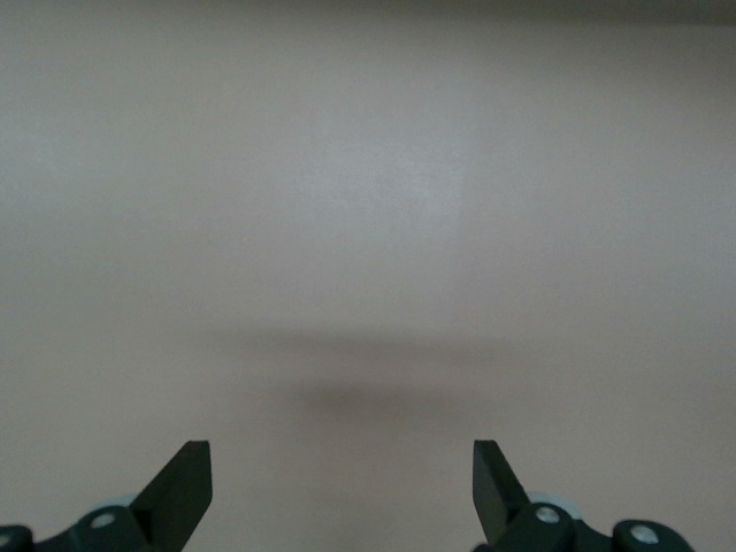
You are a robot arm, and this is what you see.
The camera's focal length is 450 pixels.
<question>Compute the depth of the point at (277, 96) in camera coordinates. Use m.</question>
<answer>0.553</answer>
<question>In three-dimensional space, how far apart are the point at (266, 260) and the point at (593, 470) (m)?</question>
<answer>0.509</answer>
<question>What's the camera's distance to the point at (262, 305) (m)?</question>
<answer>0.577</answer>
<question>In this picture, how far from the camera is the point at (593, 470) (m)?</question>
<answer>0.581</answer>
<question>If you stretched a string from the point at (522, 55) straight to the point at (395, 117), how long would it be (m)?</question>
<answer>0.171</answer>
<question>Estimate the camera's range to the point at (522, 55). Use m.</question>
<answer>0.538</answer>
